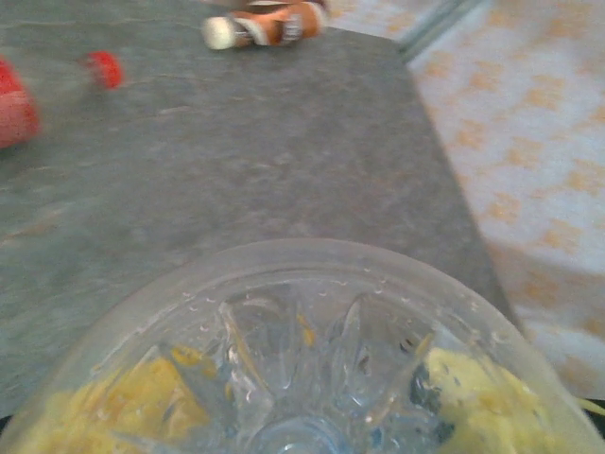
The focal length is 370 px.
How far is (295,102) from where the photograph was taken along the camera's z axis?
1.570 ft

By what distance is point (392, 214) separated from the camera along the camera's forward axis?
0.514 m

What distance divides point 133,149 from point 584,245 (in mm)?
618

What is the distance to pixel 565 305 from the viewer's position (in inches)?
22.62

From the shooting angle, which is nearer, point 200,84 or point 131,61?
point 131,61

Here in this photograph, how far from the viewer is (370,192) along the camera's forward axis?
503 mm

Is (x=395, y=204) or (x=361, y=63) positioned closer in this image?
(x=395, y=204)

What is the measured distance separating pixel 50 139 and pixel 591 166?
65.9cm

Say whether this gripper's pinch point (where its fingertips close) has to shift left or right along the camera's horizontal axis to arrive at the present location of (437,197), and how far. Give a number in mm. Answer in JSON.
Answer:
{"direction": "right", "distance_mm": 220}

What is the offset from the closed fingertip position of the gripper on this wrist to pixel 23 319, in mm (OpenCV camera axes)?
(-193, 29, 163)

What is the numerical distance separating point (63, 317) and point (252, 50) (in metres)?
0.368

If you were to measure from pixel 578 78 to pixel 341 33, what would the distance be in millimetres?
346

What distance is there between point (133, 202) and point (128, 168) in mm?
33

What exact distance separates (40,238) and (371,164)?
1.307 ft

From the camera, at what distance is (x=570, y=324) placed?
22.59 inches

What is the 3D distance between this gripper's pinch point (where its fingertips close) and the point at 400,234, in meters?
0.440

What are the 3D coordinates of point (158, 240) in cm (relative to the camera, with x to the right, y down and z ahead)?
(-12.3, 1.1, 32.6)

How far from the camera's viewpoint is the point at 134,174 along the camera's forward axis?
1.092 feet

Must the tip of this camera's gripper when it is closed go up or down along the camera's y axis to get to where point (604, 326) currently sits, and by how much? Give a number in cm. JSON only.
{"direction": "down", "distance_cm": 11.0}

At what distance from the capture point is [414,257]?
1.678 feet

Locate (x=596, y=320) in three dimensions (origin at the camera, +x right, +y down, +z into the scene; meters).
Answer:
(0.444, 0.137, 0.546)

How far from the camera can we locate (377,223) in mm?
490

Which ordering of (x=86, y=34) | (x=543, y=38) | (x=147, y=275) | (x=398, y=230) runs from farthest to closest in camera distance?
(x=543, y=38)
(x=398, y=230)
(x=86, y=34)
(x=147, y=275)

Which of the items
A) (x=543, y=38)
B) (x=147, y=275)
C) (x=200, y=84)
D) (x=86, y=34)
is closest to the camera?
(x=147, y=275)

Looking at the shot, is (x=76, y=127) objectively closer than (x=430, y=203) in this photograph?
Yes

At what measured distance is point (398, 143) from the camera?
0.578 meters

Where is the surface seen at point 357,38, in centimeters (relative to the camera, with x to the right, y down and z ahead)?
(9.9, -31.3, 61.1)
